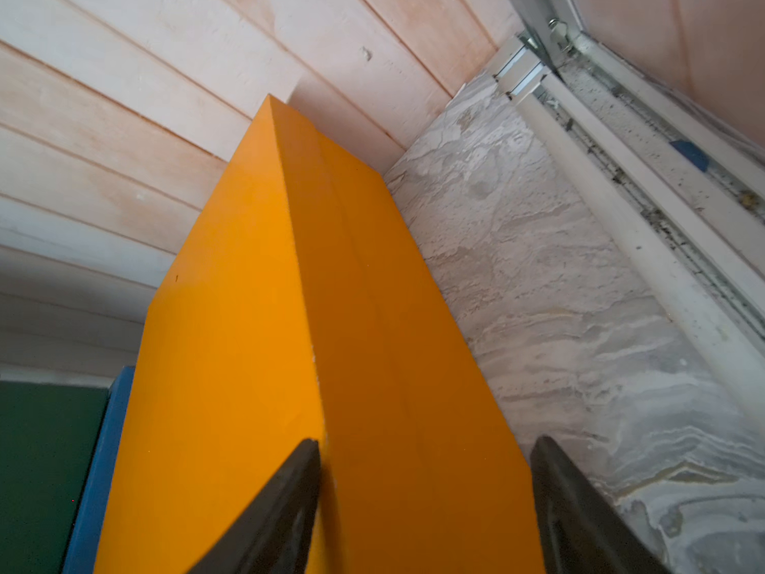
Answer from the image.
**Question:** I'm trying to aim at the blue shoebox at (98,470) — tell me the sideways and up/down shift.
Options: 0.30 m right, 0.20 m down | 0.30 m right, 0.20 m up | 0.30 m left, 0.20 m up | 0.30 m left, 0.20 m down
**Answer:** 0.30 m left, 0.20 m down

**Question:** Would the hand remain short of the blue shoebox at (98,470) following a 0.27 m forward move along its axis?
Options: No | Yes
**Answer:** No

